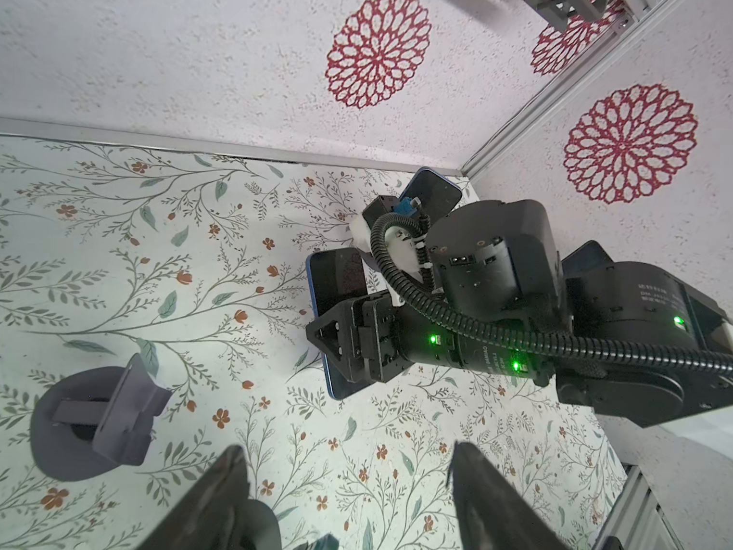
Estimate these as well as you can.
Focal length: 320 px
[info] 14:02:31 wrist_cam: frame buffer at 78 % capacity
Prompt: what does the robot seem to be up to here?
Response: handling a phone on the table

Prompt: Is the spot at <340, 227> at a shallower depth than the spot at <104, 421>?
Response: no

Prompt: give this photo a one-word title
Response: robotics

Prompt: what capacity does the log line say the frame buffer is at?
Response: 78 %

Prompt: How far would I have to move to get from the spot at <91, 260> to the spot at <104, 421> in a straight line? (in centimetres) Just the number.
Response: 19.6

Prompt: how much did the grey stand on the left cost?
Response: i can't tell its price from a photo.

